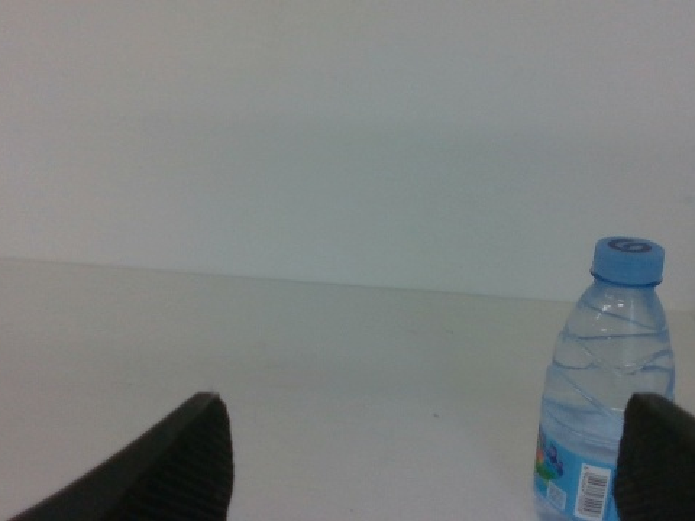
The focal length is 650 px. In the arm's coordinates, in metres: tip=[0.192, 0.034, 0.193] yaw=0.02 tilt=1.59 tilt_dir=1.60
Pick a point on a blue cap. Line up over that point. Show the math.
Blue cap: pixel (629, 261)
Spot straight below the gripper: below the picture
Offset right in the picture ≈ 0.101 m
Offset up in the picture ≈ 0.186 m
Picture right, in the arm's axes = (cos(yaw), sin(yaw)) = (cos(0.02), sin(0.02)) = (1.000, 0.020)
Picture up, in the arm's axes = (-sin(yaw), cos(yaw)) = (-0.020, 1.000)
Move = offset right × picture right + offset up × picture up = 0.101 × (1.000, 0.020) + 0.186 × (-0.020, 1.000) = (0.097, 0.188) m
New position = tip + move = (0.192, 0.034) + (0.097, 0.188) = (0.289, 0.222) m
Length of the move = √(0.097² + 0.188²) = 0.212 m
Lined up to begin with (within 0.02 m)? 0.212 ≥ 0.02, so no
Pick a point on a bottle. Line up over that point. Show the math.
Bottle: pixel (613, 353)
Spot straight below the gripper: below the picture
Offset right in the picture ≈ 0.098 m
Offset up in the picture ≈ 0.180 m
Picture right, in the arm's axes = (cos(yaw), sin(yaw)) = (cos(0.02), sin(0.02)) = (1.000, 0.020)
Picture up, in the arm's axes = (-sin(yaw), cos(yaw)) = (-0.020, 1.000)
Move = offset right × picture right + offset up × picture up = 0.098 × (1.000, 0.020) + 0.180 × (-0.020, 1.000) = (0.094, 0.182) m
New position = tip + move = (0.192, 0.034) + (0.094, 0.182) = (0.286, 0.216) m
Length of the move = √(0.094² + 0.182²) = 0.205 m
Lined up to begin with (within 0.02 m)? 0.205 ≥ 0.02, so no
